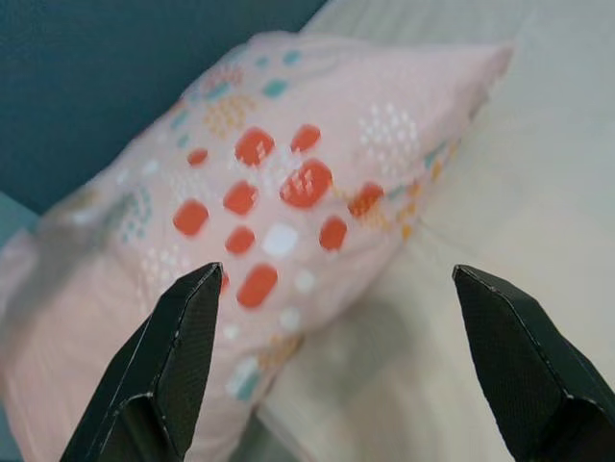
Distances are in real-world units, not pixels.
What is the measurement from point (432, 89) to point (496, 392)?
1.086ft

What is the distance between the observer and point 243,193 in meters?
0.328

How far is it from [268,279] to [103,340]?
0.151 meters

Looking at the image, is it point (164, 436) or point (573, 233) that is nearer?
point (164, 436)

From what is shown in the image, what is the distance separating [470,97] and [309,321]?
0.920 feet

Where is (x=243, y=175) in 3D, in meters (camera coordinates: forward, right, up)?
(0.337, -0.056, 0.044)

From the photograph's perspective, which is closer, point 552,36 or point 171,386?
point 171,386

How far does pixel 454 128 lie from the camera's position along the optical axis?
0.407 metres

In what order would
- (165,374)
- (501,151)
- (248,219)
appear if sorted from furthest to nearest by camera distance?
(501,151), (248,219), (165,374)

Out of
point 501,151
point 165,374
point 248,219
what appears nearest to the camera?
point 165,374

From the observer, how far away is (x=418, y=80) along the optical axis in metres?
0.366

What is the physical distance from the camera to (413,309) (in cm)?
36.8

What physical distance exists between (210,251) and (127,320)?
3.52 inches

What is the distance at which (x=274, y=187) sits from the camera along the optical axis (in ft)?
1.074

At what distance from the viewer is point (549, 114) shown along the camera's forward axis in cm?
42.6

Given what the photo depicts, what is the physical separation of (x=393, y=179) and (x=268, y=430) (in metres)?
0.261

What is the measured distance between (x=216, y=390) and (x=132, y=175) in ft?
0.690

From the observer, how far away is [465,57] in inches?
14.92

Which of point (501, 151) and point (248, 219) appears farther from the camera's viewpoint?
point (501, 151)

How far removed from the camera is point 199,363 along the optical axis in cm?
8.7

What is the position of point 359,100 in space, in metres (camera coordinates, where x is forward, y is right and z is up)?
(0.358, 0.047, 0.116)

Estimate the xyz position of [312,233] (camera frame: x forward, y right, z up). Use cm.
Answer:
(32.4, 0.4, -0.6)

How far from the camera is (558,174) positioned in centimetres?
38.6
